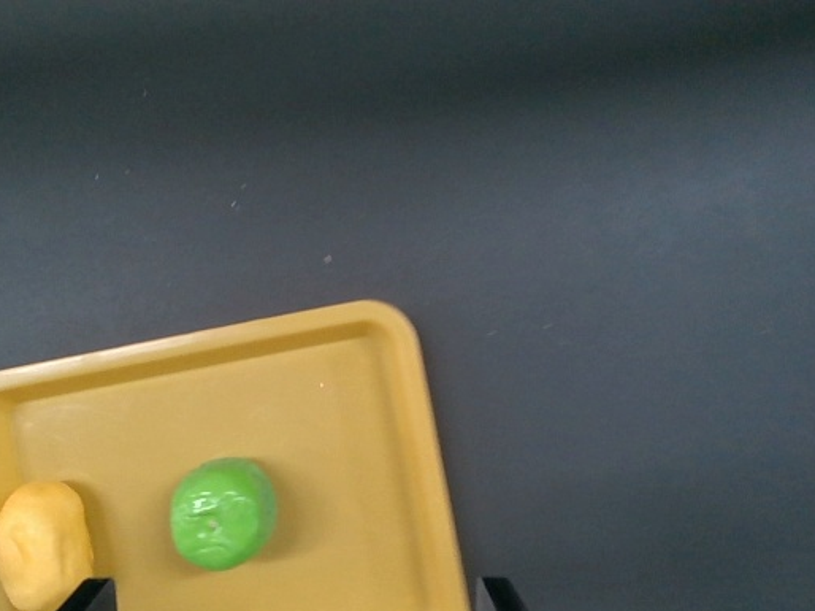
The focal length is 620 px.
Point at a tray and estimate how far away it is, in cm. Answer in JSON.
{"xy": [338, 399], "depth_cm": 45.4}
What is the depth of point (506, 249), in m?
0.458
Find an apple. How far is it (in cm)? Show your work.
Position in the image: (222, 510)
Opposite edges: (223, 459), (223, 570)
Apparent span = 570 − 459 = 111 px
Physical span ≈ 7.2 cm
Distance from the camera = focal length × physical span ÷ apparent span = 620 × 7.2 ÷ 111 = 40.2 cm
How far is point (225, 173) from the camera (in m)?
0.455
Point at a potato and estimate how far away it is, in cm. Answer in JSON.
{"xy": [40, 541], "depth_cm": 39.5}
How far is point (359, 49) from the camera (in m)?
0.457
